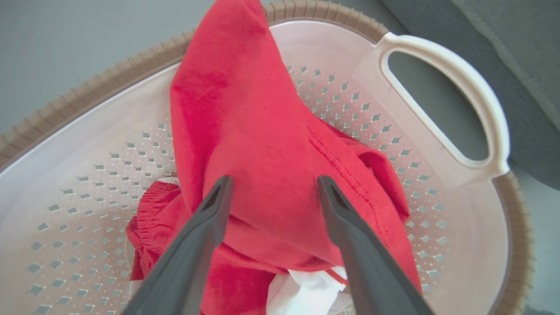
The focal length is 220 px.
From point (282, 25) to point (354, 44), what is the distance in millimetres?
53

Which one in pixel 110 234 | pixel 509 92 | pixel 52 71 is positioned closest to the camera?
pixel 110 234

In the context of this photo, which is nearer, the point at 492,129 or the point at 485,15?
the point at 492,129

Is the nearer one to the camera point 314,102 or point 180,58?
point 180,58

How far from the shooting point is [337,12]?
13.7cm

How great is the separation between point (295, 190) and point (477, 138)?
1.230 ft

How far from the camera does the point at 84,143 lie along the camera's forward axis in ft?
0.411

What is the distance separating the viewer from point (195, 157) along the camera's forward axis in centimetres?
13.1

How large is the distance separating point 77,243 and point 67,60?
0.909ft

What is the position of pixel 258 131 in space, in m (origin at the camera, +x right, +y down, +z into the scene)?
(-0.010, -0.011, 0.110)

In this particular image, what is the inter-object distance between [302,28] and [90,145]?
157mm

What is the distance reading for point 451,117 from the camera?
13.09 inches

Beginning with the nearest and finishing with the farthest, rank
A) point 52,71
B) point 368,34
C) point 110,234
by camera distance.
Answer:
point 368,34 < point 110,234 < point 52,71

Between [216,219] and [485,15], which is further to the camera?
[485,15]

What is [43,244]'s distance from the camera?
132 mm

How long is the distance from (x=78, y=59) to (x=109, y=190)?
0.817 ft

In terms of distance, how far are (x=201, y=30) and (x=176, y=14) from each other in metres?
0.290

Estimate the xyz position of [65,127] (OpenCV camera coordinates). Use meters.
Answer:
(-0.114, -0.014, 0.110)

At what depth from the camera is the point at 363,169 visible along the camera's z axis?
0.454 feet

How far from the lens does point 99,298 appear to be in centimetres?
16.4

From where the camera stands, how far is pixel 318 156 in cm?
13.2

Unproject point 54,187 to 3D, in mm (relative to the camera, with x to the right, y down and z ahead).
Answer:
(-140, 21, 128)

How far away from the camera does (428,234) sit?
170 millimetres
